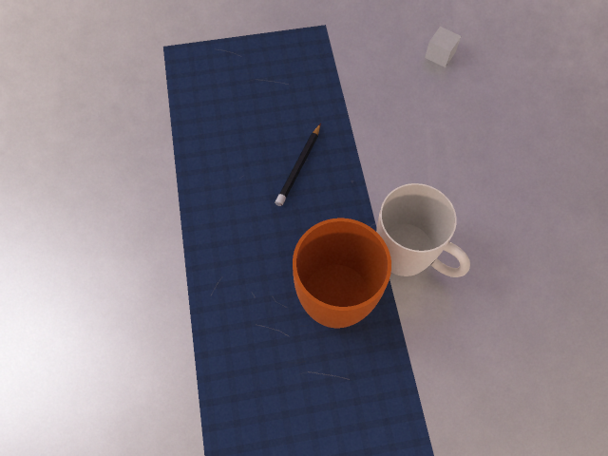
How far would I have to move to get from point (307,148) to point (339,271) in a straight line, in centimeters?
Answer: 15.6 cm
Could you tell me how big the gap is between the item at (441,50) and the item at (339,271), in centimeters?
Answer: 29.6 cm
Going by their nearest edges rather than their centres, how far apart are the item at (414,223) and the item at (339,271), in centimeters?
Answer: 0.9 cm
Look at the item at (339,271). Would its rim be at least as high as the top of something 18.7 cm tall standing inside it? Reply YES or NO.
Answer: NO
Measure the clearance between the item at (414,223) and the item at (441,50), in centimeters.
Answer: 23.0 cm
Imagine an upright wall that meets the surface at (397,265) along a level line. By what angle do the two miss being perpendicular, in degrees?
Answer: 84°
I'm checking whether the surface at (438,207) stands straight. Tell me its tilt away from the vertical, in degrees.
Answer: 2°
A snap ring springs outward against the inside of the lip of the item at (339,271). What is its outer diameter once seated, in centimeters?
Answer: 8.5 cm
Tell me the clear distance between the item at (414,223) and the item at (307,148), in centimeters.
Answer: 11.3 cm
